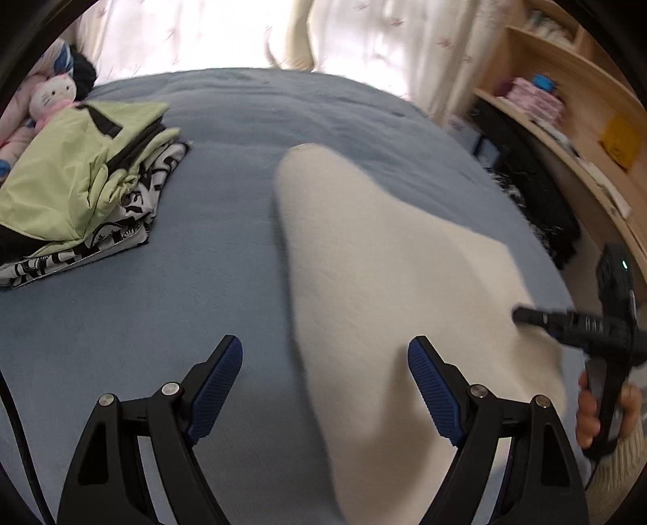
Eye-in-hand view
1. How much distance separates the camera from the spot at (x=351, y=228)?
0.181 meters.
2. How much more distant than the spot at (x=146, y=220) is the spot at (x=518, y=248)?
0.176 meters.
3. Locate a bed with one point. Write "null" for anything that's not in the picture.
(x=162, y=303)
